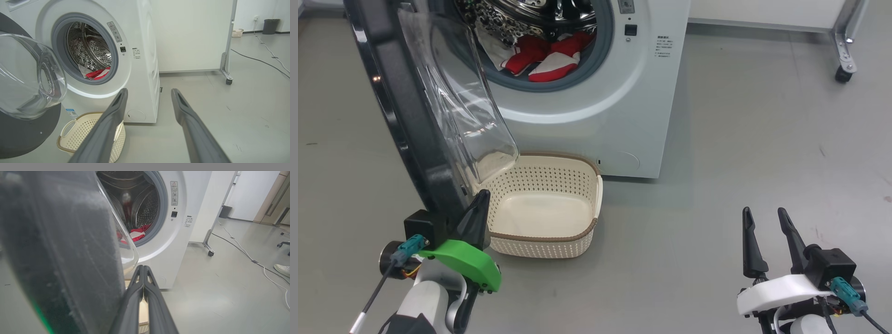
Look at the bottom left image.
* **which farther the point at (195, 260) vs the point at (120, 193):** The point at (195, 260)
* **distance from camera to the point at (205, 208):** 1022 millimetres
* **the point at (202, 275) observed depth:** 900 millimetres
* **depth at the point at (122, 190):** 637 millimetres
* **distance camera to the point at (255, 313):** 641 millimetres
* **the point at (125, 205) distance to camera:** 699 millimetres
